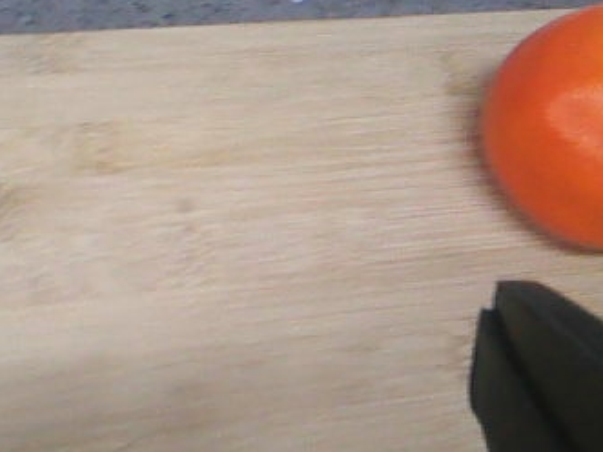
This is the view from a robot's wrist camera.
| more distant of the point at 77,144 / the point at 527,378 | The point at 77,144. |
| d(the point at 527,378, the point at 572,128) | 163 mm. |
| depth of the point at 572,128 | 256 mm. |
